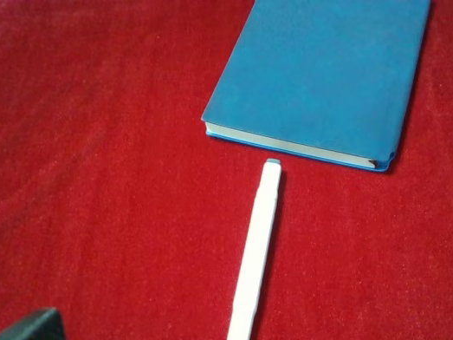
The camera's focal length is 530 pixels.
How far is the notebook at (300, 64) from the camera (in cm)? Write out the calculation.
Physical size ~ 15.7 cm
Edges: (233, 50), (410, 87)
Apparent size = sqrt((410 - 233)**2 + (87 - 50)**2) = 181 px
Depth = focal length * physical size / apparent size = 530 * 15.7 / 181 = 46.0 cm
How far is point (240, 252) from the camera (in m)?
0.387
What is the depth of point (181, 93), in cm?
47.3
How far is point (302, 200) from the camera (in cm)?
40.6
